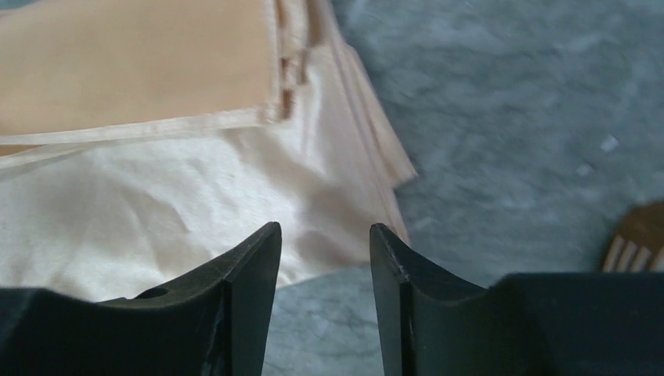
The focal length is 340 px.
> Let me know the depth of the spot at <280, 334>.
About 189mm from the camera.
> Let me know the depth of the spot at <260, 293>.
About 111mm from the camera.
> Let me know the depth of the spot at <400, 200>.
About 167mm from the camera.
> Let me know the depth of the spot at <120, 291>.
About 200mm from the camera.
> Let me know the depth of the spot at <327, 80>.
About 161mm from the camera.
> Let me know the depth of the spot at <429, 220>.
About 167mm from the camera.
